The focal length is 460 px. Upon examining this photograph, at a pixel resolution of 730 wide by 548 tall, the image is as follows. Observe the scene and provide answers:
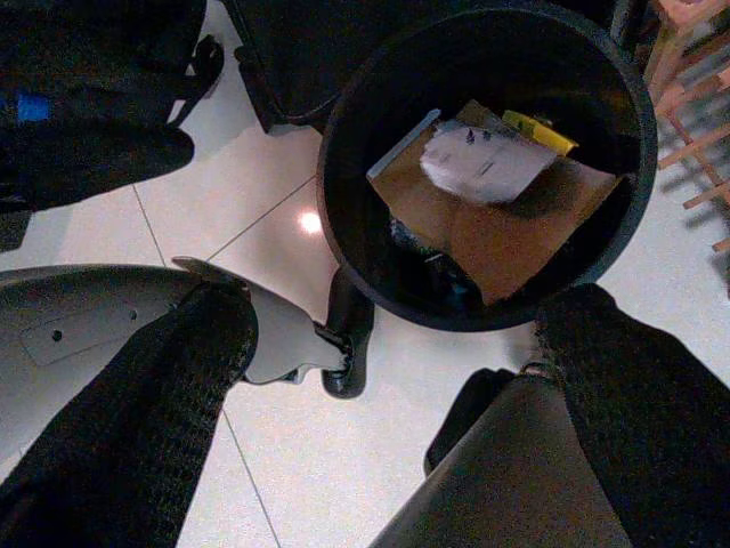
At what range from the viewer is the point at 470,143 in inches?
17.27

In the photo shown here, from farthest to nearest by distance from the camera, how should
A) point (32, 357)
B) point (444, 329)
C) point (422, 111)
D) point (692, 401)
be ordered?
point (422, 111), point (444, 329), point (32, 357), point (692, 401)

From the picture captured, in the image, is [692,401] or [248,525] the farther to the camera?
[248,525]

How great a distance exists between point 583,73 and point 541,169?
0.263 feet

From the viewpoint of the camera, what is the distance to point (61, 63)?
0.56 meters

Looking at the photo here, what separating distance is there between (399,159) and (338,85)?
98mm

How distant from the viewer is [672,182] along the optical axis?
19.15 inches

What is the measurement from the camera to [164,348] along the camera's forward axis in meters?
0.07

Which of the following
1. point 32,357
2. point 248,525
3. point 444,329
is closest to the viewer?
point 32,357

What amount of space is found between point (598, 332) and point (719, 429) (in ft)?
0.09

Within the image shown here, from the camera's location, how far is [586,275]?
318mm

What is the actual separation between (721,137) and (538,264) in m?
0.27

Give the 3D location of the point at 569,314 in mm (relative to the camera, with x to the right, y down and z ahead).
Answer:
(43, 10, 95)

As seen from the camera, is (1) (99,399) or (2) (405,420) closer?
(1) (99,399)

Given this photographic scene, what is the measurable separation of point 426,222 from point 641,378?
1.245 ft

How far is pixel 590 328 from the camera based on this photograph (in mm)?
88

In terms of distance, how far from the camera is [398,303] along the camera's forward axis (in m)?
0.38

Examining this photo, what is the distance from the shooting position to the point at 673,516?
0.208 ft

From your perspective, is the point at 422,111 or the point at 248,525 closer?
the point at 422,111

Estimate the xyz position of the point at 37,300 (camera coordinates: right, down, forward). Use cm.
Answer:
(-14.7, 1.5, 20.3)

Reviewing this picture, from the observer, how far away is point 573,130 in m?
0.42

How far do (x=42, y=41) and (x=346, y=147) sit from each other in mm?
394

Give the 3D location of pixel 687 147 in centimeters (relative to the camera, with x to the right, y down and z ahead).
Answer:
(32.2, -11.9, 45.7)
